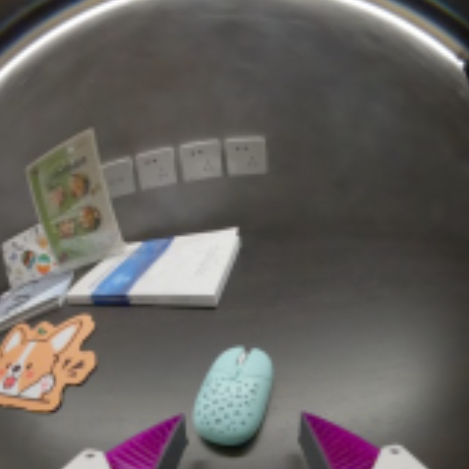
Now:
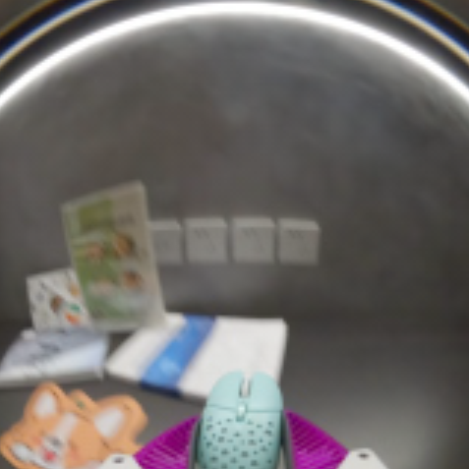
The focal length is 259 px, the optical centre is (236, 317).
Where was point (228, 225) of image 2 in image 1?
[175, 149]
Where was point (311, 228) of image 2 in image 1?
[256, 140]
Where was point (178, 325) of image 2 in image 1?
[135, 249]
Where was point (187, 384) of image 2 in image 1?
[136, 291]
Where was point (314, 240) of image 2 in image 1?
[261, 152]
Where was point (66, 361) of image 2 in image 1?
[34, 301]
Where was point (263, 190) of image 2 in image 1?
[205, 114]
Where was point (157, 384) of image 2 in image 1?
[108, 295]
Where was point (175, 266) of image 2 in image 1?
[129, 196]
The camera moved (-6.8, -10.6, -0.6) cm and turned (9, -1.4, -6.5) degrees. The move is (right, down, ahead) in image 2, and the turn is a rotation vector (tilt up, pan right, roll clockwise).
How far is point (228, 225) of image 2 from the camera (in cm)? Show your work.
In image 1: (175, 149)
Lens distortion: too large to triangulate
Depth by eye ≈ 53.5 cm
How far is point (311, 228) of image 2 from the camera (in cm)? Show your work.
In image 1: (256, 140)
Lens distortion: too large to triangulate
Depth by eye ≈ 52.6 cm
